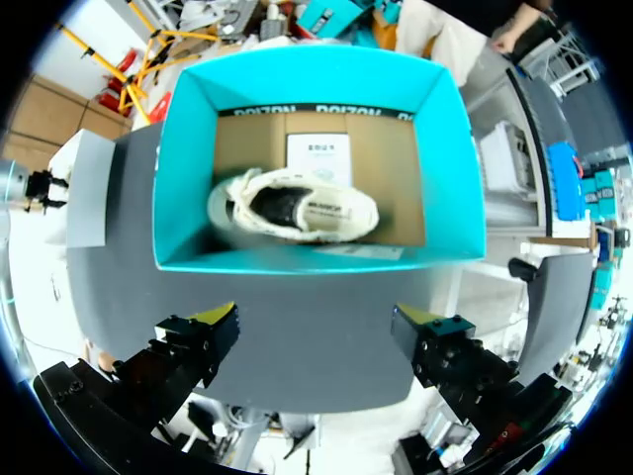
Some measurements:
will need to grip the white sneaker at (284, 203), how wide is it
[centimetres] Use a full sentence. Answer: The span of the white sneaker at (284, 203) from edge to edge is 8.2 centimeters.
So which is further, the white card at (321, 153) or the white sneaker at (284, 203)? Use a full sentence. Answer: Of the two, the white card at (321, 153) and the white sneaker at (284, 203), the farther is the white card.
